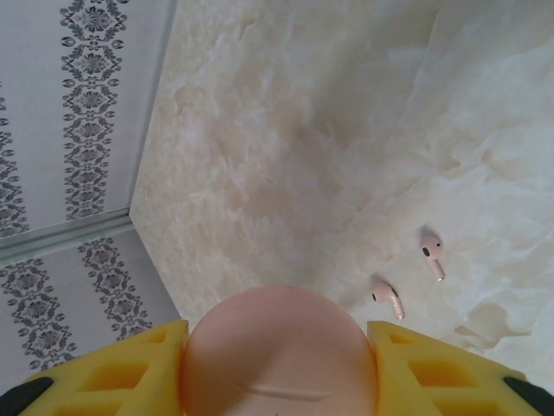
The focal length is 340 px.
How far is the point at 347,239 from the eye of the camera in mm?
290

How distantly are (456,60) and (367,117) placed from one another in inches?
2.64

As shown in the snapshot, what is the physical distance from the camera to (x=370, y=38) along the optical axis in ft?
0.75

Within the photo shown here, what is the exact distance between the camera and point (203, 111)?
1.311 ft

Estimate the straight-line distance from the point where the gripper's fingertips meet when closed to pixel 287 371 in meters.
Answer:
0.02

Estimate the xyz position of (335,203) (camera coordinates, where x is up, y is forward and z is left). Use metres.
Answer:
(0.007, 0.289, -0.049)

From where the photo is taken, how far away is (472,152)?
0.20 m

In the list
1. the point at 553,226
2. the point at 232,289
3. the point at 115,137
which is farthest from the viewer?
the point at 115,137

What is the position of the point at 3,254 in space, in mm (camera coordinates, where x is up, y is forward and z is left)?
(-78, 619, 504)

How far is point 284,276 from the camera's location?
0.37 m

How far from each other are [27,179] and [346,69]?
20.98 inches

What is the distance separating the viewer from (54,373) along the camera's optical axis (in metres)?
0.07

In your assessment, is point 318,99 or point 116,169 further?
point 116,169

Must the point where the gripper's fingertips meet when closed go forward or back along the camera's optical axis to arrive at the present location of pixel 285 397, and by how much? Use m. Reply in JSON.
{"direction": "back", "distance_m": 0.020}

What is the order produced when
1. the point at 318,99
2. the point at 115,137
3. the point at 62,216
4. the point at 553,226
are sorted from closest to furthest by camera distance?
the point at 553,226 < the point at 318,99 < the point at 115,137 < the point at 62,216

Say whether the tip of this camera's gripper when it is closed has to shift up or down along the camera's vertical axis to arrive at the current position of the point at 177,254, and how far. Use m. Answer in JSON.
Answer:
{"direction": "down", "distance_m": 0.037}

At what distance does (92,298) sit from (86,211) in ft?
0.57

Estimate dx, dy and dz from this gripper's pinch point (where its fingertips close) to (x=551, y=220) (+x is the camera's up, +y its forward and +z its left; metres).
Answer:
(0.031, 0.088, -0.147)

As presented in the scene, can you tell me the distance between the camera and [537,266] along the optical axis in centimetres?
19.1

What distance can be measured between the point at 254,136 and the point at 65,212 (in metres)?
0.51

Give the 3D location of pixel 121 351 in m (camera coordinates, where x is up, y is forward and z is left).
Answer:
(-0.031, 0.074, 0.034)

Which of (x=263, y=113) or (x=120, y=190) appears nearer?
(x=263, y=113)

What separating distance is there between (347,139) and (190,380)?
0.22 meters

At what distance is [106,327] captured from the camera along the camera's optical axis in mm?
644

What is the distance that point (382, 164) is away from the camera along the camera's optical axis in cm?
24.7

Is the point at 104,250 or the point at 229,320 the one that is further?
the point at 104,250

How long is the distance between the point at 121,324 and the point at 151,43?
509 millimetres
